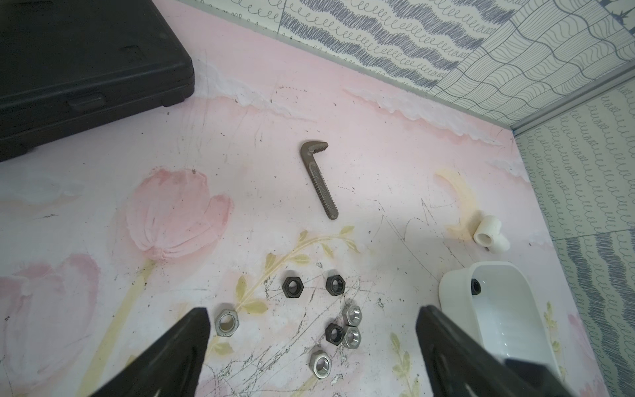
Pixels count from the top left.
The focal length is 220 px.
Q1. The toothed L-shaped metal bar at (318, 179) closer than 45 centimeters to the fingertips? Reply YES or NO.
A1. YES

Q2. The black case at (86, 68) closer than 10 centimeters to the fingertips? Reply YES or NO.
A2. NO

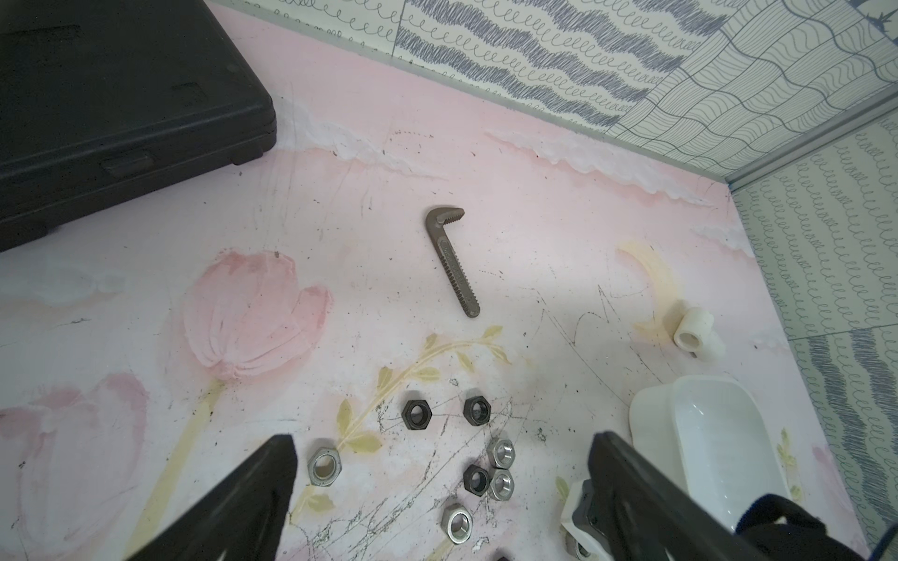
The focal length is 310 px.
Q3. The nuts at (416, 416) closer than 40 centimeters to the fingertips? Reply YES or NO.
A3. YES

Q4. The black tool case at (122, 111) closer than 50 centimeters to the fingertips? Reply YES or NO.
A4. YES

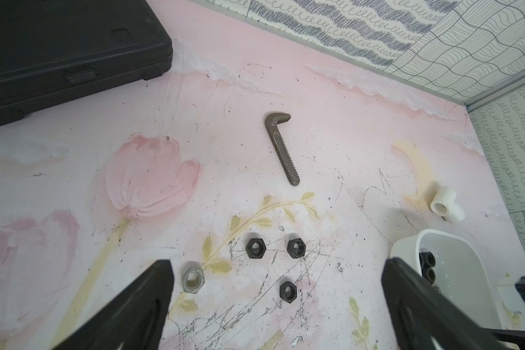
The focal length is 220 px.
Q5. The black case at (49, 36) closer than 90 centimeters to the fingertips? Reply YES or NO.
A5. YES

